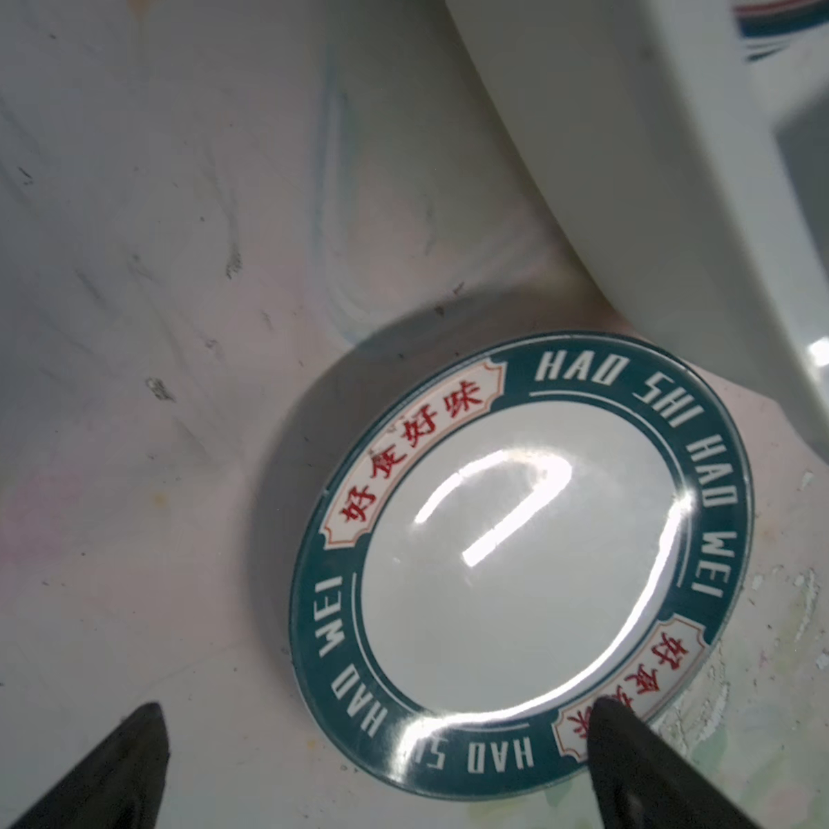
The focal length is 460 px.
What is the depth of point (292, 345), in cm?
14.7
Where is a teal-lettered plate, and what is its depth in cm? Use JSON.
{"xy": [523, 562], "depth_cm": 18.8}
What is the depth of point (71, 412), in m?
0.140
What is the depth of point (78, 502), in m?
0.147
